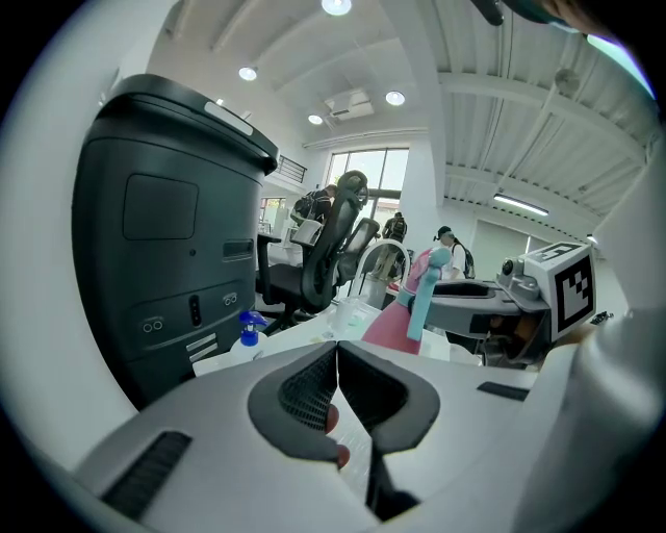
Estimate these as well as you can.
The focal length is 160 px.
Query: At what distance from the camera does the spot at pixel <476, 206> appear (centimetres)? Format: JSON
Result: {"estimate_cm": 338.6}
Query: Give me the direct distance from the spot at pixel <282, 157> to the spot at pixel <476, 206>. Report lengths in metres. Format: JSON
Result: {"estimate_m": 6.782}
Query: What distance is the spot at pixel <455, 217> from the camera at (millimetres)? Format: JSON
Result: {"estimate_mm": 3761}
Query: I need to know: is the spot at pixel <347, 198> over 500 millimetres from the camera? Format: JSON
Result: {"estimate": true}
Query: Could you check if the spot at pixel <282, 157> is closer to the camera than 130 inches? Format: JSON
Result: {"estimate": false}
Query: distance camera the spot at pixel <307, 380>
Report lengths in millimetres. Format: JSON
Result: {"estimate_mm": 67}
